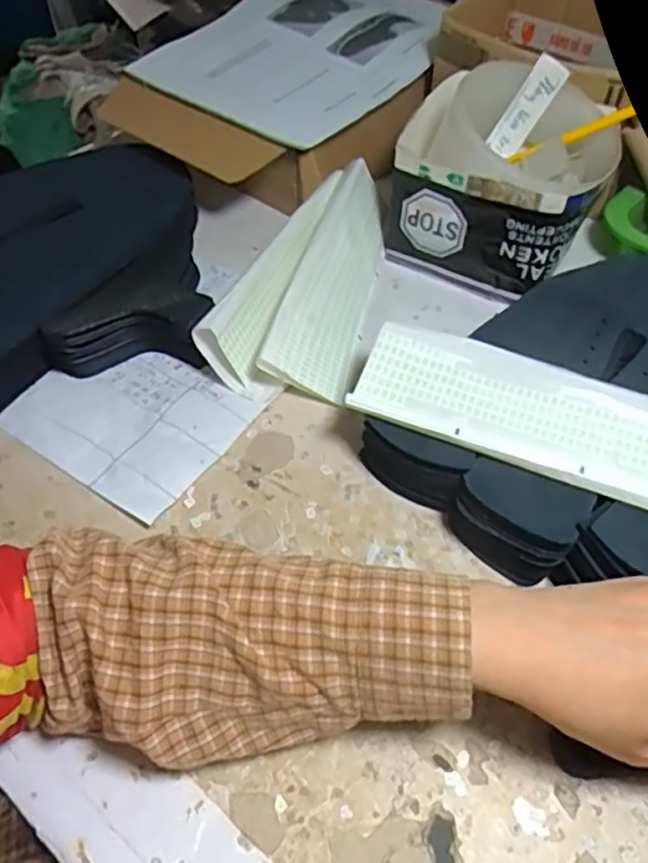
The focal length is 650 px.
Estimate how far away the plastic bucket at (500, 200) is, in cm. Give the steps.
Edge pixels: (529, 66), (439, 273)
Actual size: about 17.5 cm
Size in the image = sqrt((529 - 439)^2 + (273 - 66)^2) = 226 px
Depth = focal length * actual size / size in the image = 650 * 17.5 / 226 = 50.3 cm
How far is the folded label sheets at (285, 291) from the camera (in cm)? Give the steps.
Edge pixels: (374, 183), (213, 371)
Actual size: about 18.6 cm
Size in the image = sqrt((374 - 213)^2 + (371 - 183)^2) = 248 px
Depth = focal length * actual size / size in the image = 650 * 18.6 / 248 = 48.8 cm
